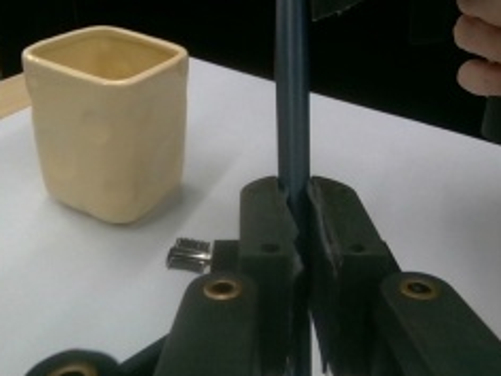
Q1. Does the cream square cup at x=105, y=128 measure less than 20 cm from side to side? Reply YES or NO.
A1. YES

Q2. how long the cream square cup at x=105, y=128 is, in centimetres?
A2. ~13.8 cm

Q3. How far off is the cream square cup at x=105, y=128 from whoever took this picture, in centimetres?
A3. ~27.3 cm

